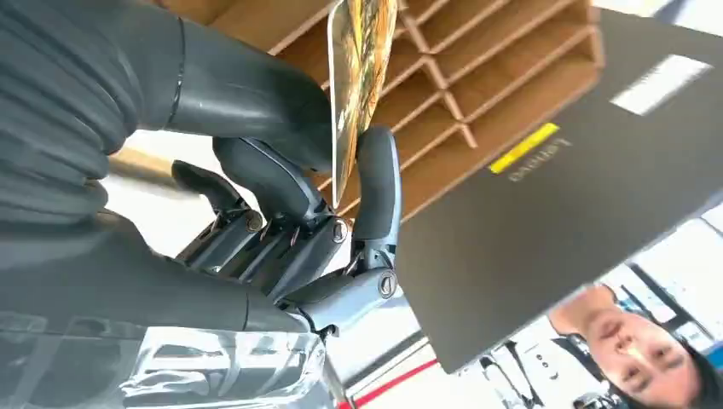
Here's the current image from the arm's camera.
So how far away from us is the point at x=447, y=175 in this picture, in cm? I'd say 25.6 centimeters.
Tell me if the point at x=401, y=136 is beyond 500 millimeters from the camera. no
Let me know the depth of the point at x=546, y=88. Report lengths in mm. Depth: 243 millimeters.
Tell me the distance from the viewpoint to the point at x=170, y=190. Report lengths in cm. 28.1 centimeters or so.
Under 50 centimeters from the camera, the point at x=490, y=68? yes
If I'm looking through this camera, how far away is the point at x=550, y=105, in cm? Estimated at 24.1 centimeters.
